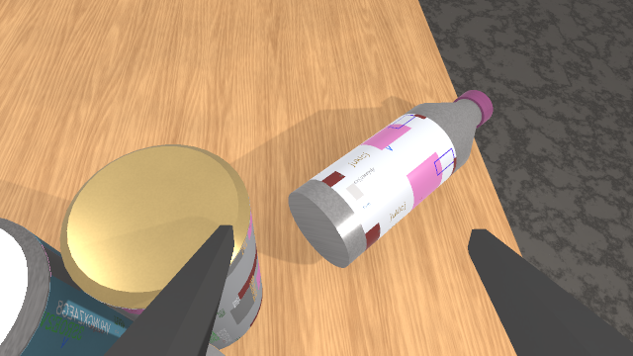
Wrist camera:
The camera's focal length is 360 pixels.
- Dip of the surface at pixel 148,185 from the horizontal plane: 0°
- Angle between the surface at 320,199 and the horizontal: 11°
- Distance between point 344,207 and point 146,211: 11.2 cm
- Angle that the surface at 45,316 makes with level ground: 89°
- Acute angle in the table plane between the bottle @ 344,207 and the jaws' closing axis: 42°
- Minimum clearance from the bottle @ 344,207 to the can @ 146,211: 4.0 cm
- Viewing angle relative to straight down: 33°
